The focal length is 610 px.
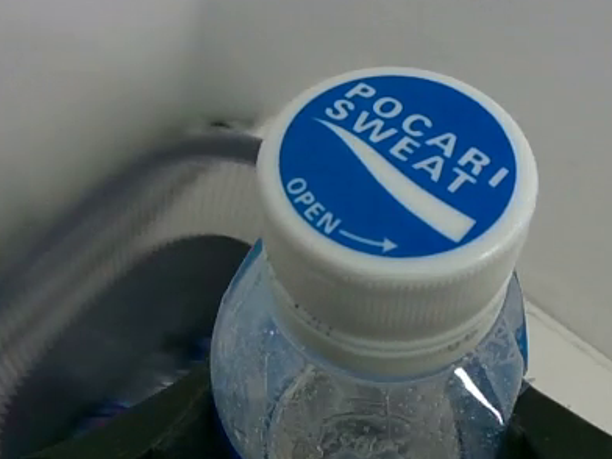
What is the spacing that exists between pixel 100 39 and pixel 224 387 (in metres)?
0.626

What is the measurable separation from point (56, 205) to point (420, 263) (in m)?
0.738

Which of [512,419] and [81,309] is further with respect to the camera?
[81,309]

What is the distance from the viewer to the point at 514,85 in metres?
0.585

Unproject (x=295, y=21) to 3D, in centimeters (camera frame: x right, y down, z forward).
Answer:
(-0.9, -22.5, 68.9)

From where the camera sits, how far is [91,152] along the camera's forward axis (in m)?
0.743

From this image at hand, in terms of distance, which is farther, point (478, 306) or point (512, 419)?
point (512, 419)

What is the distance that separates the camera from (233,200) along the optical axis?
41.8 centimetres

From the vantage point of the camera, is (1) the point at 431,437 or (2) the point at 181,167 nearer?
(1) the point at 431,437

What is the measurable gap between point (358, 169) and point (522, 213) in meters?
0.019

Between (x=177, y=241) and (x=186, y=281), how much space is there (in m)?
0.065

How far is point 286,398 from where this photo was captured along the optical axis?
0.279 feet

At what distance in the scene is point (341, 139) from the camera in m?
0.072

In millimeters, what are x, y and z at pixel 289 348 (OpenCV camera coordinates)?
(-2, 17, 84)

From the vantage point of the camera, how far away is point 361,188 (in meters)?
0.067

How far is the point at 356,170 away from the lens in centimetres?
6.8

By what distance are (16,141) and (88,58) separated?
0.354 feet

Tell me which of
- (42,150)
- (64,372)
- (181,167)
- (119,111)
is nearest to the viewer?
(181,167)

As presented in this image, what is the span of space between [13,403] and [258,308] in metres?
0.326

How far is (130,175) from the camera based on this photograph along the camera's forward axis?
0.354 meters

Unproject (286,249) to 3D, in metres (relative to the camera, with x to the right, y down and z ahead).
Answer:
(-0.002, 0.002, 0.065)

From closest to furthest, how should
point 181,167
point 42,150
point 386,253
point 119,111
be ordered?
1. point 386,253
2. point 181,167
3. point 42,150
4. point 119,111

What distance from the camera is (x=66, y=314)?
1.243 feet
